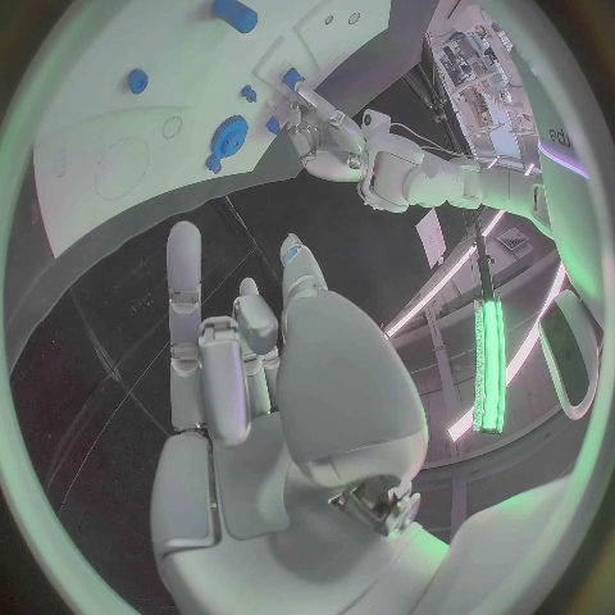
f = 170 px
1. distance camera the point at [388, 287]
About 1142 mm.
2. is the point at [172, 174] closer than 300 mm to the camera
Yep.
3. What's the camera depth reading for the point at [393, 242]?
About 1025 mm.
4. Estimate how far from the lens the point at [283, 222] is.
About 985 mm.
